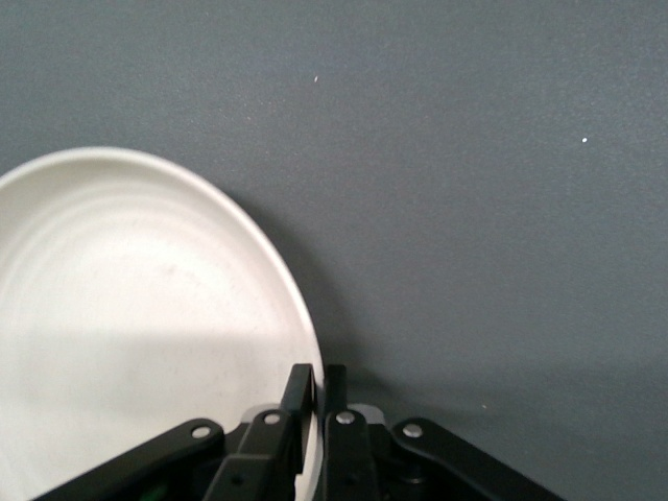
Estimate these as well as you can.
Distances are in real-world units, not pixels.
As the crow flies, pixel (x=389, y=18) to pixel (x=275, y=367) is 154 mm.
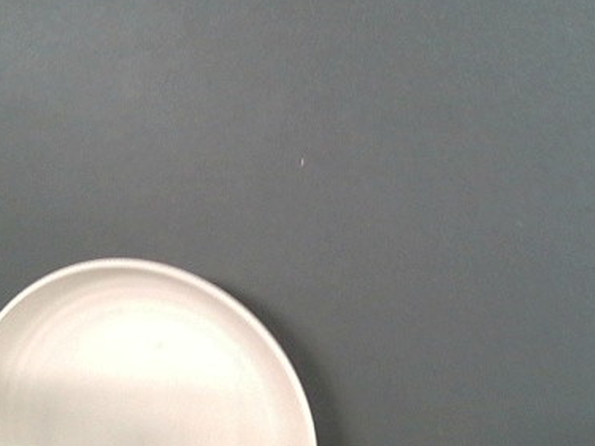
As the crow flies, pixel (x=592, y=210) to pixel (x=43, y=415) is 303 mm.
